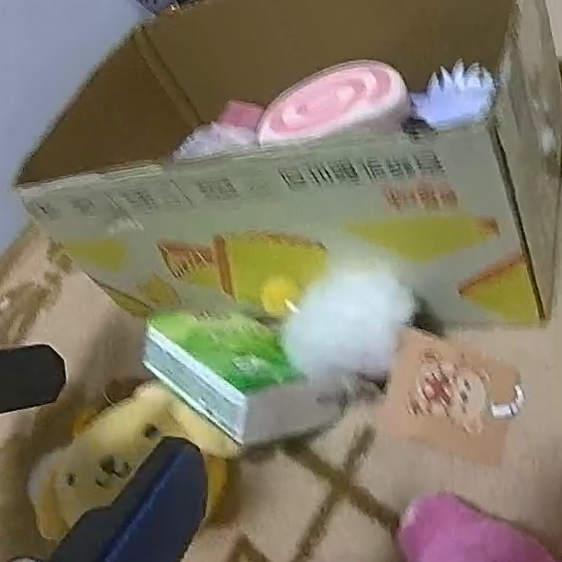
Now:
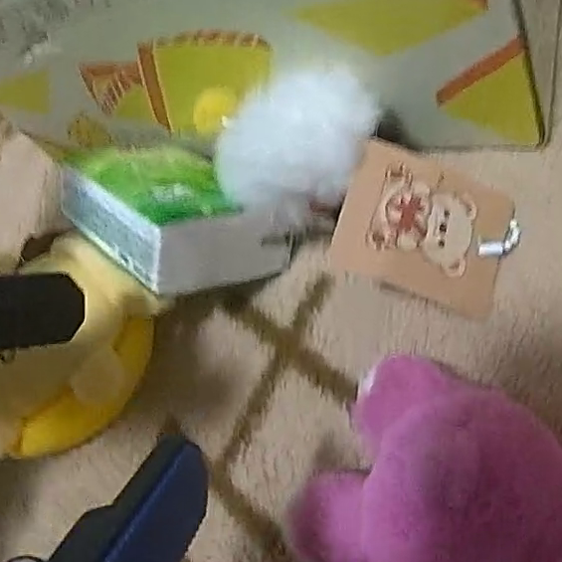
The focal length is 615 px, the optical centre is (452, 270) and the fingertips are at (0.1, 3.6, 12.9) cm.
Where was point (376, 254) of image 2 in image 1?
[414, 419]
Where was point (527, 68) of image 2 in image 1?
[529, 271]
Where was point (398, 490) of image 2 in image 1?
out of view
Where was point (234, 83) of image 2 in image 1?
[296, 275]
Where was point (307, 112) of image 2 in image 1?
[359, 308]
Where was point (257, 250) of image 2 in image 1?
[314, 406]
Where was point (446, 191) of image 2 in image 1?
[466, 367]
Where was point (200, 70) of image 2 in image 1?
[266, 260]
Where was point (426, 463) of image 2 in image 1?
out of view
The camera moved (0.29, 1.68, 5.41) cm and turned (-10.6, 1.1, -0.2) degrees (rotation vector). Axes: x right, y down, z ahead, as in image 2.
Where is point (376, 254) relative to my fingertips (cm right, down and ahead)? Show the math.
In image 1: (414, 419)
Lens distortion: too large to triangulate
Estimated depth ≈ 16.5 cm
Right of the camera = (x - centre x) × depth / focal length = (376 - 452) × 16.5 / 615 = -2.0 cm
Down from the camera = (y - centre y) × depth / focal length = (254 - 270) × 16.5 / 615 = -0.4 cm
Offset = (right, down, depth) - fingertips = (-2.0, -0.4, 16.5) - (0.1, 3.6, 12.9) = (-2.1, -4.0, 3.6) cm
Between the fingers? no
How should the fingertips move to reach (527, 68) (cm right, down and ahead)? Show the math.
In image 1: (529, 271)
Lens distortion: too large to triangulate
Estimated depth ≈ 16.8 cm
Right of the camera ≈ 2.2 cm
Down from the camera ≈ -5.8 cm
Offset = (right, down, depth) - fingertips = (2.2, -5.8, 16.8) - (0.1, 3.6, 12.9) = (2.1, -9.4, 3.9) cm
Between the fingers? no
